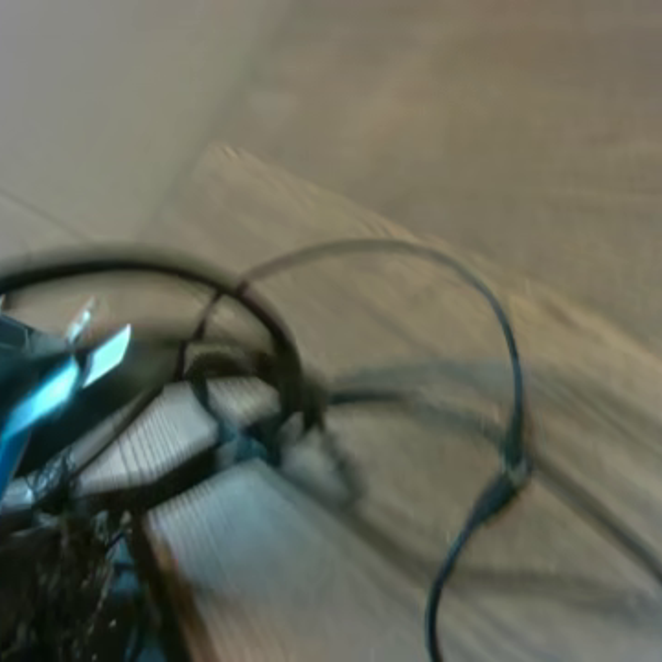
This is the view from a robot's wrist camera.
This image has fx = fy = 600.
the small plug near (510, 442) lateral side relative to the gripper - right
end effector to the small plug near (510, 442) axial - 22.8 cm
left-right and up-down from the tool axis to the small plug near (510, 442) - 6.0 cm to the right, 14.1 cm down
